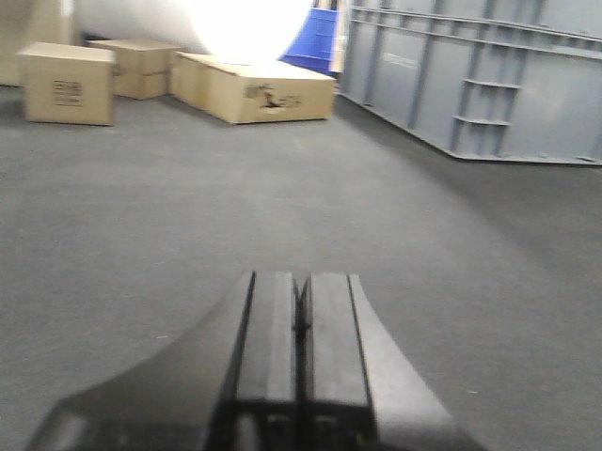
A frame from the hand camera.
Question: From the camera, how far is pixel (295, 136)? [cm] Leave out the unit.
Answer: 81.5

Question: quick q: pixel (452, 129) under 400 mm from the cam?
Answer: no

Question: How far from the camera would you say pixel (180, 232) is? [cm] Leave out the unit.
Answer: 44.1

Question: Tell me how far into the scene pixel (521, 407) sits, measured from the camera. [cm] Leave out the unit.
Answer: 29.4

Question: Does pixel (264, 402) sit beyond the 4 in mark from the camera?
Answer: no

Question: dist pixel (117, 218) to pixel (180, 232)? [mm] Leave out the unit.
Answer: 64

